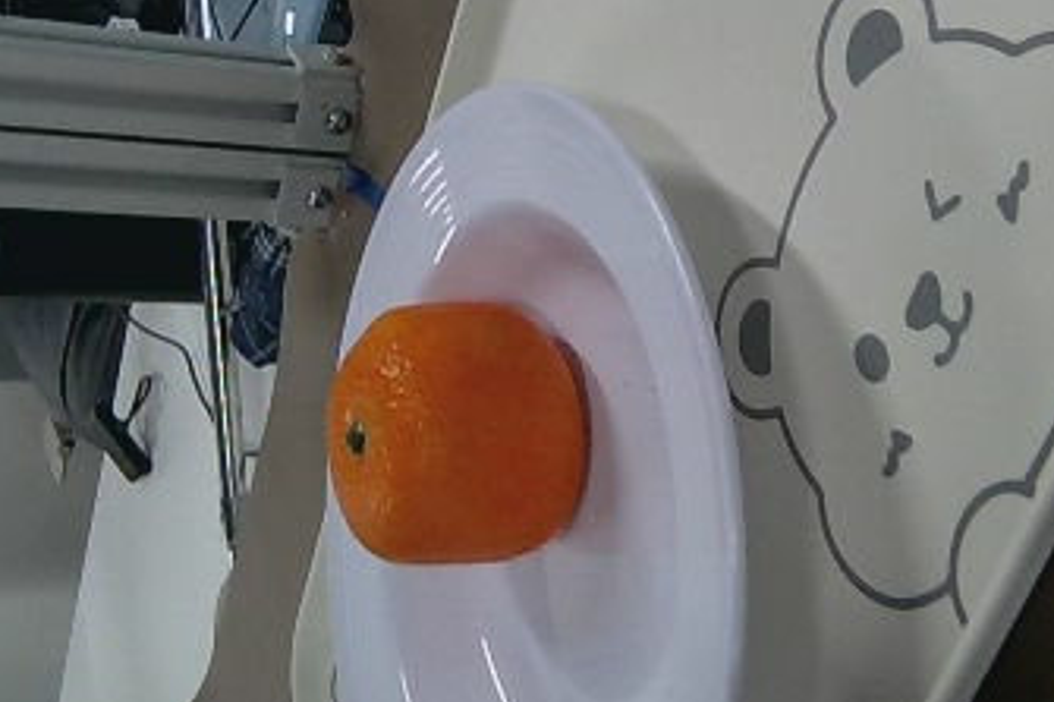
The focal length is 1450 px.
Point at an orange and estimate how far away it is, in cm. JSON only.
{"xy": [457, 407], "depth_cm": 36.0}
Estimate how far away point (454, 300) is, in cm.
40.5
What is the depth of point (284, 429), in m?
0.605
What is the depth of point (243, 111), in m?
0.535
